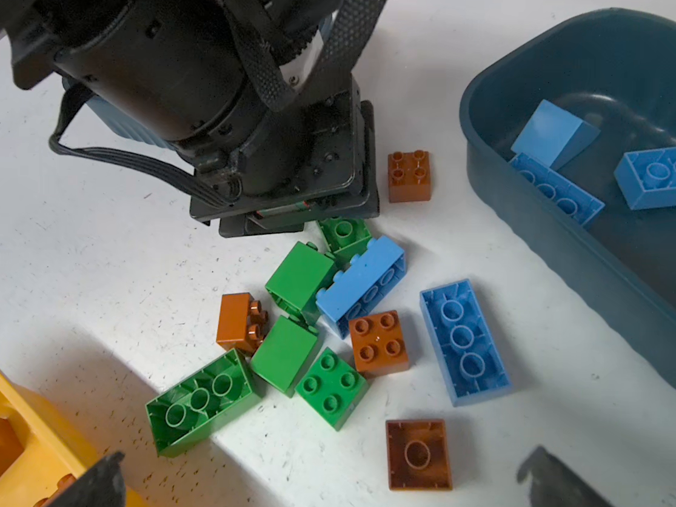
Prompt: Is nudging the brown lego at pixel column 416, row 461 to the right in the camera frame the way to close the gap between it and the gripper?
Response: no

Prompt: Moving the green brick at pixel column 218, row 393 only sideways to close the gap with the brown lego at pixel column 416, row 461, does it go left or right?
Response: right

Prompt: Counting pixel columns from the left edge, does the green brick at pixel column 218, row 393 come before the middle column?
Response: yes

